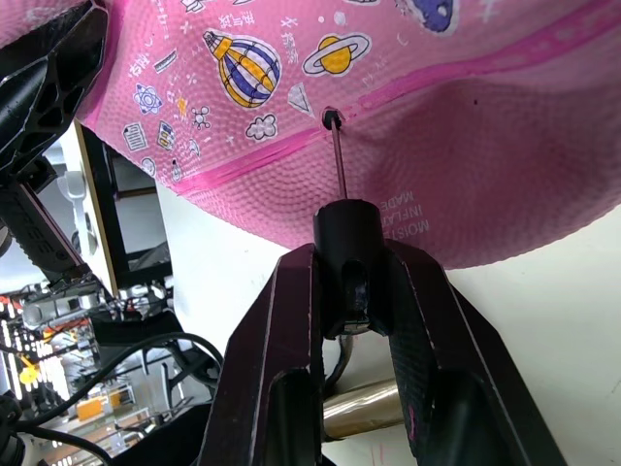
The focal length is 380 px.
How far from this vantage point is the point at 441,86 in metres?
0.085

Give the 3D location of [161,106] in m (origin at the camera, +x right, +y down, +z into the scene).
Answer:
(-0.049, -0.039, 0.124)

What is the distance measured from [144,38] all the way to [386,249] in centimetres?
9.2

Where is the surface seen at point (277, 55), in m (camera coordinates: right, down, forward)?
(-0.009, -0.046, 0.103)

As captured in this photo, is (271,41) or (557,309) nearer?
(271,41)

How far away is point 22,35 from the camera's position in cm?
10.7

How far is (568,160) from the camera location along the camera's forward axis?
7.5 centimetres

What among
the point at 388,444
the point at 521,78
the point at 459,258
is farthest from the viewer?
the point at 388,444

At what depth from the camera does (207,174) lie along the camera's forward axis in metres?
0.128

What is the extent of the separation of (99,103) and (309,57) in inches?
3.01

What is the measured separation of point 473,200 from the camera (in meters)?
0.094

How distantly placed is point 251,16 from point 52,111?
75 millimetres

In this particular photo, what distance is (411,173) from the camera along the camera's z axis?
3.97 inches

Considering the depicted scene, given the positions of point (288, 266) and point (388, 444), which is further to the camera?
point (388, 444)

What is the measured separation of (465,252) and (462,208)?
0.041ft

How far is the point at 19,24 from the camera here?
10.5 centimetres

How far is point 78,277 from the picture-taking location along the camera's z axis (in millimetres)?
151

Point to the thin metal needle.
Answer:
(337, 156)
